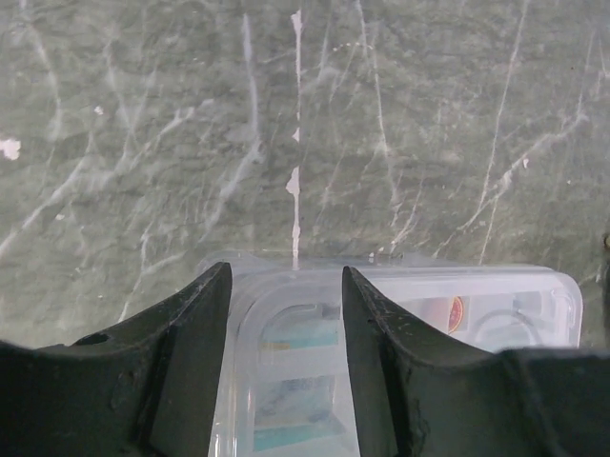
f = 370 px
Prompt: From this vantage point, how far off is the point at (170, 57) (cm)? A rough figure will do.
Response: 24 centimetres

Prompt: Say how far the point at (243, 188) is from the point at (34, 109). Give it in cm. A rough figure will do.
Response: 13 centimetres

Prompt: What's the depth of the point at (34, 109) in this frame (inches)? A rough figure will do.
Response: 9 inches

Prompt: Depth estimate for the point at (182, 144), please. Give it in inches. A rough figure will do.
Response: 10 inches

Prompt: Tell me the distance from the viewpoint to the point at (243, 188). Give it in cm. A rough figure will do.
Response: 27 centimetres

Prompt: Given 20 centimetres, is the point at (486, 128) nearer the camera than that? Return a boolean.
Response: false

